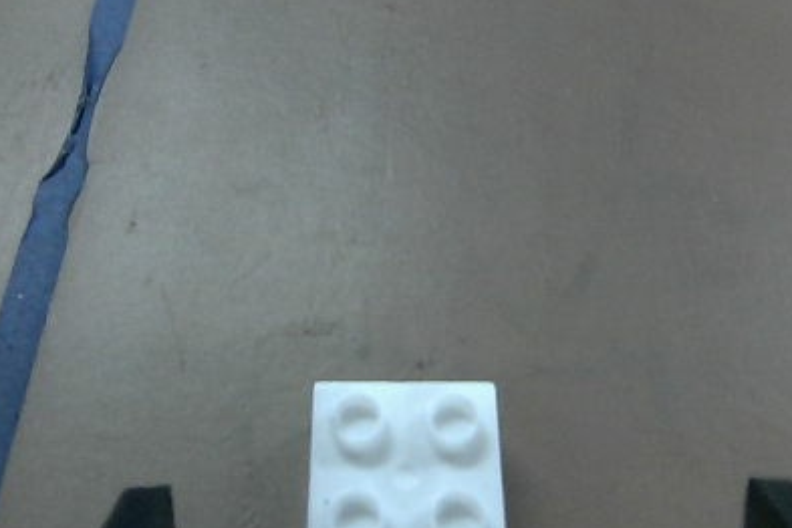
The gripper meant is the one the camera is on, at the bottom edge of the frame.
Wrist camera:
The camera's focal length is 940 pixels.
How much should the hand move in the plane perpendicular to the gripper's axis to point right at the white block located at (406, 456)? Left 0.8 centimetres; up 1.1 centimetres.
